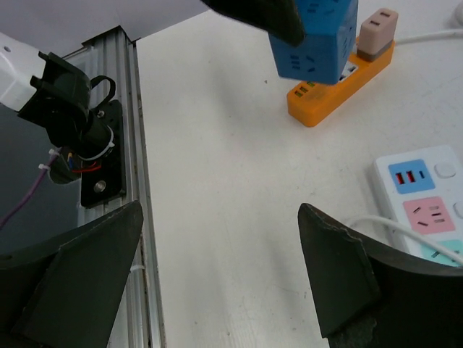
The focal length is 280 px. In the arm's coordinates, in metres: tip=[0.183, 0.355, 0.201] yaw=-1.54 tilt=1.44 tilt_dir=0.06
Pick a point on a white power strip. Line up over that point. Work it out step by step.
White power strip: pixel (418, 184)
Going straight down, the gripper lands at: (269, 281)
Error right in the image ≈ 0.157 m
Error up in the image ≈ 0.077 m
Image right, in the arm's axes = (cos(yaw), sin(yaw)) = (cos(-1.54), sin(-1.54)) = (0.031, -1.000)
Image up, in the arm's axes = (-sin(yaw), cos(yaw)) = (1.000, 0.031)
Move = error right · image right + error up · image up = 0.157 · (0.031, -1.000) + 0.077 · (1.000, 0.031) = (0.082, -0.155) m
Goal = tip + move = (0.183, 0.355) + (0.082, -0.155) = (0.265, 0.200) m
Length of the move = √(0.082² + (-0.155)²) = 0.175 m
Lined up to begin with (within 0.02 m)? 0.175 ≥ 0.02, so no
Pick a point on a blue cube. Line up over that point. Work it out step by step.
Blue cube: pixel (319, 59)
Going straight down, the gripper lands at: (269, 281)
Error right in the image ≈ 0.072 m
Error up in the image ≈ 0.145 m
Image right, in the arm's axes = (cos(yaw), sin(yaw)) = (cos(-1.54), sin(-1.54)) = (0.031, -1.000)
Image up, in the arm's axes = (-sin(yaw), cos(yaw)) = (1.000, 0.031)
Move = error right · image right + error up · image up = 0.072 · (0.031, -1.000) + 0.145 · (1.000, 0.031) = (0.147, -0.068) m
Goal = tip + move = (0.183, 0.355) + (0.147, -0.068) = (0.330, 0.287) m
Length of the move = √(0.147² + (-0.068)²) = 0.162 m
Lined up to begin with (within 0.02 m)? 0.162 ≥ 0.02, so no
